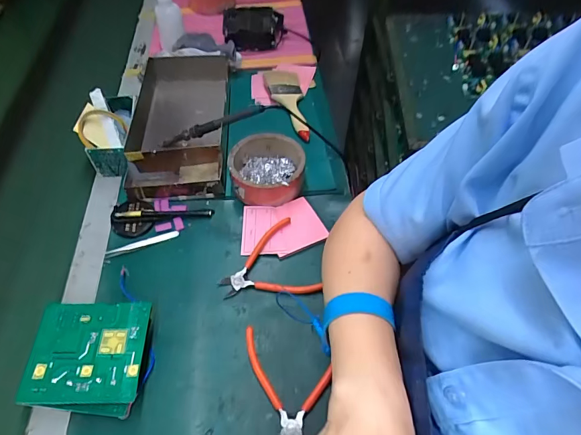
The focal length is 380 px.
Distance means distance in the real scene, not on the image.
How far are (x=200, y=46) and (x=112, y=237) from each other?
0.442 m

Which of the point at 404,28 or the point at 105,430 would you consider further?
the point at 404,28

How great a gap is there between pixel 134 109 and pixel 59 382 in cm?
44.8

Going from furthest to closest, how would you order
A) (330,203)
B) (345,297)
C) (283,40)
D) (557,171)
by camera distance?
(283,40)
(330,203)
(345,297)
(557,171)

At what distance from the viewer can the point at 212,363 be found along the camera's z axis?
1.555 feet

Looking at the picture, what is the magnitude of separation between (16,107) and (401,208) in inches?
30.91

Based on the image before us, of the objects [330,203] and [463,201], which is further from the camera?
[330,203]

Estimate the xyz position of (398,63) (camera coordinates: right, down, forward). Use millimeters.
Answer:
(274, -396, 997)

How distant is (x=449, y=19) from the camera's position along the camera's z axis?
1.097 m

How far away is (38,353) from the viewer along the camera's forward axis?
16.51 inches

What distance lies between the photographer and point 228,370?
470mm

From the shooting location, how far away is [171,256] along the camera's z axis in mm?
556

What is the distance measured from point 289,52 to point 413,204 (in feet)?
2.424

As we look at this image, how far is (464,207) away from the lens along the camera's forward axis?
0.838 ft

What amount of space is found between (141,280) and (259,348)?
0.193 metres

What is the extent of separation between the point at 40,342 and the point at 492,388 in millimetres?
461

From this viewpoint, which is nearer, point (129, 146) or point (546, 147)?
point (546, 147)

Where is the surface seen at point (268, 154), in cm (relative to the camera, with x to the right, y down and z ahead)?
(-4.0, -11.1, 66.2)

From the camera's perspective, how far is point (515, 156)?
234mm

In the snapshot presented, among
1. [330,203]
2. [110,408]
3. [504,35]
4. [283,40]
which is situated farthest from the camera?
[504,35]

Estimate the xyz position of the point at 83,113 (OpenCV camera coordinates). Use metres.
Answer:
(-0.352, -0.177, 0.618)

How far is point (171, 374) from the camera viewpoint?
459 millimetres

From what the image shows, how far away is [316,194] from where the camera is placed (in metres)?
0.634
